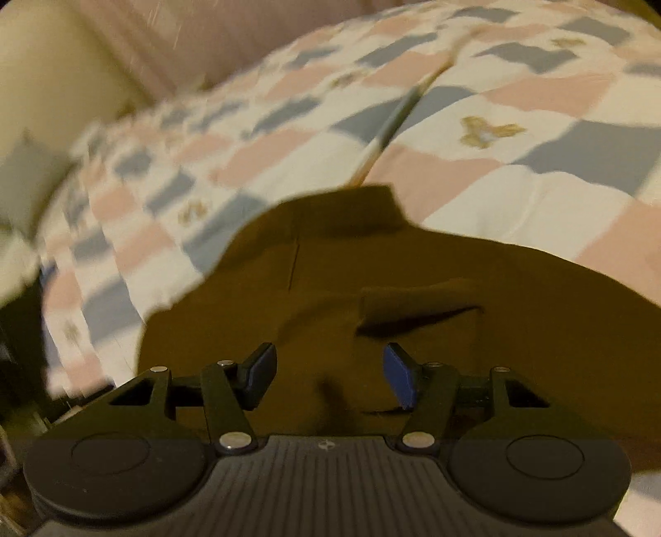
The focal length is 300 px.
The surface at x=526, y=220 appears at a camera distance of 209 millimetres.
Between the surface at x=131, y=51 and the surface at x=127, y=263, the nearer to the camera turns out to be the surface at x=127, y=263.
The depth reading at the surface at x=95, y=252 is 547 millimetres.
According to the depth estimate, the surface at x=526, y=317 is 172 millimetres from the camera.
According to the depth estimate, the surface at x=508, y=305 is 181 millimetres from the camera.
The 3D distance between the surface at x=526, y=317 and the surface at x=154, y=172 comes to 769 millimetres.
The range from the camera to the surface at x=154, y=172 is 631 millimetres.
